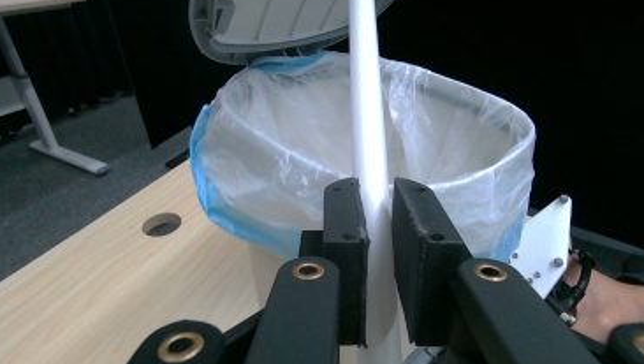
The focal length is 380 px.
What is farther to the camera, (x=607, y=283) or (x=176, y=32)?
(x=176, y=32)

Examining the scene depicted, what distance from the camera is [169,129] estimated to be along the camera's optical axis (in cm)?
162.1

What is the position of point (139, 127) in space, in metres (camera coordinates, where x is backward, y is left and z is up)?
(-2.147, 0.997, 0.300)

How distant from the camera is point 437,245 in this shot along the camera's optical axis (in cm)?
7.1

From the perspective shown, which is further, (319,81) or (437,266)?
(319,81)

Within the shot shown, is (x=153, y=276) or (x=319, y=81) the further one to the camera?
(x=153, y=276)

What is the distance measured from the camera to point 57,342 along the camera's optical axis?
380 mm

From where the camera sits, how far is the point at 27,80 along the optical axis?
1.724 meters

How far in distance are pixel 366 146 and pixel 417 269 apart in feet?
0.156

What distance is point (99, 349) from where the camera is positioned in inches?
14.73

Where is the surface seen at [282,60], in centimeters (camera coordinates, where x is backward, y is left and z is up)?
(-31.7, 3.2, 10.0)

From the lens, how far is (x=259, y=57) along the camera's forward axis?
31.7 cm

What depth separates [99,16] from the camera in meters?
2.157

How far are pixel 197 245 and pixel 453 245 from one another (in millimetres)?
460

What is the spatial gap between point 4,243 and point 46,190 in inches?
12.52

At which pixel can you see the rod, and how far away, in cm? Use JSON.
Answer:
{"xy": [366, 123], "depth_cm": 11.9}

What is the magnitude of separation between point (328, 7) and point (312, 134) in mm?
106

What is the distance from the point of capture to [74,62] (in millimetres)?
2137
